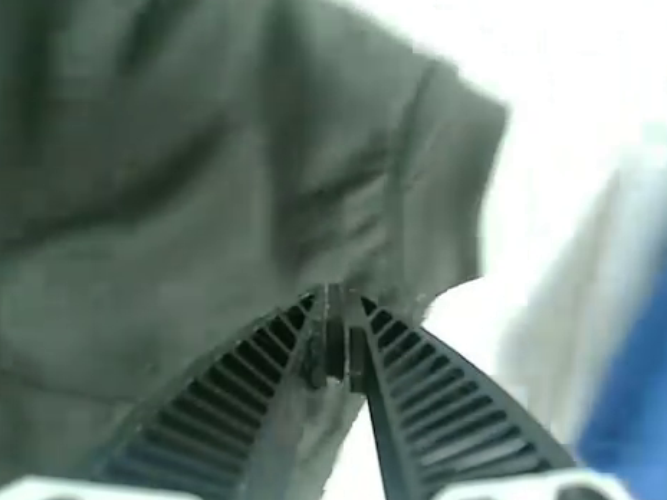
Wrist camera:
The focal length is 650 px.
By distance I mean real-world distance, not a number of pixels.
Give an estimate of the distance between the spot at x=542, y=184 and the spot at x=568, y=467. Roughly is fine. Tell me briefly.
roughly 0.12 m
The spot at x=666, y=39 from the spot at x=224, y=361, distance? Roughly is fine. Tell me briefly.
Somewhere around 0.17 m.
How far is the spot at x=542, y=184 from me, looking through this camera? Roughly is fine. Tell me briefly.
I'd estimate 0.19 m.
